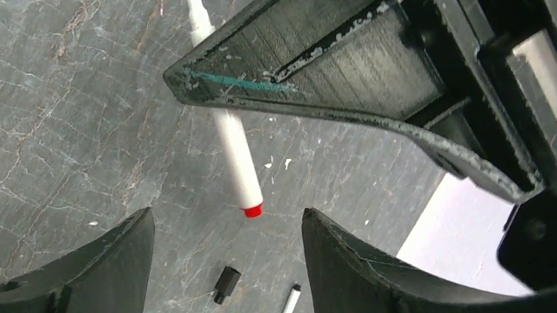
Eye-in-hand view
need to line the fingers up with the pen located at 293,296, which way, left or right? -> right
how much further does the gripper need to advance to be level with the pen located at 293,296
Use cm. No need to be exact. Spell it out. -> eight centimetres
What is the current distance between the fingertips and the red cap located at 252,211? Use cm. No need to be exact. Spell it out. -> one centimetre
